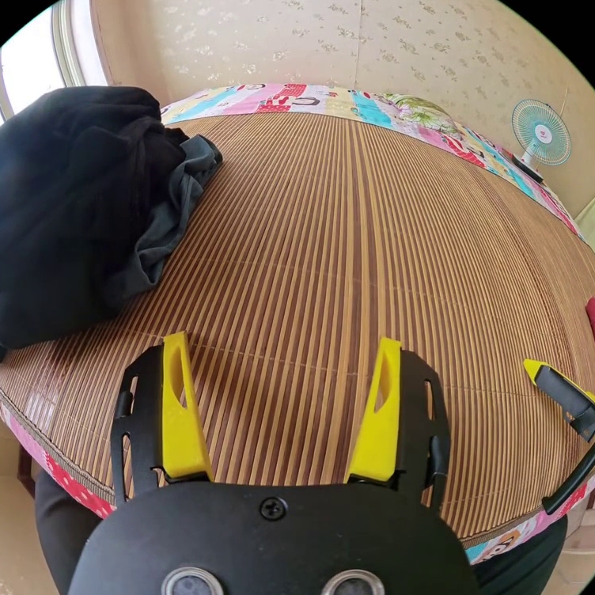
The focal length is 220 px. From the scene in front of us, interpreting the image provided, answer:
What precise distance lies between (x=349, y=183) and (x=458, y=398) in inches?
11.45

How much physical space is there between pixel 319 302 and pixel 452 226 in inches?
9.27

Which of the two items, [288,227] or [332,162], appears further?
[332,162]

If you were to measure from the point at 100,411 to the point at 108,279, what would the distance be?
11.5cm

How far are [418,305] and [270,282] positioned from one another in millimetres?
133

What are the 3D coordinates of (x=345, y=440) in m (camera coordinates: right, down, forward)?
(0.033, 0.091, 0.124)

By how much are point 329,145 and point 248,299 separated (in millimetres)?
372

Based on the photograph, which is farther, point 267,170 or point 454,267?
point 267,170

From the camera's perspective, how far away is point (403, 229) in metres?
0.245

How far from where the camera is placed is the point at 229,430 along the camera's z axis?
126 millimetres

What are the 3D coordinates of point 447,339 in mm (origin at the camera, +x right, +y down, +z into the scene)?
(130, 31, 167)

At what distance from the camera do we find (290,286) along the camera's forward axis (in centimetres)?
19.2

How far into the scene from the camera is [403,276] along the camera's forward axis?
0.667 feet

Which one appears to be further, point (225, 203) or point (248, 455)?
point (225, 203)

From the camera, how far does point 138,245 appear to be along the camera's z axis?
171mm

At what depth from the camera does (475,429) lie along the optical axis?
0.122 metres

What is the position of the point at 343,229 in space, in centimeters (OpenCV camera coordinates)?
(5.0, -7.5, 23.8)

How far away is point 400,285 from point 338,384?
0.112m

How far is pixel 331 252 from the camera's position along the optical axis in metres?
0.217

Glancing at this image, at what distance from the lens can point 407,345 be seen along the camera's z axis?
16.3 cm

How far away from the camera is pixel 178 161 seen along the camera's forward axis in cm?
23.6

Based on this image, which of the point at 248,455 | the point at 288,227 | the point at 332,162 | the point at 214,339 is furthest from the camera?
the point at 332,162

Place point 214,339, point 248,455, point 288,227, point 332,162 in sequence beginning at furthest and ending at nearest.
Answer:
1. point 332,162
2. point 288,227
3. point 214,339
4. point 248,455
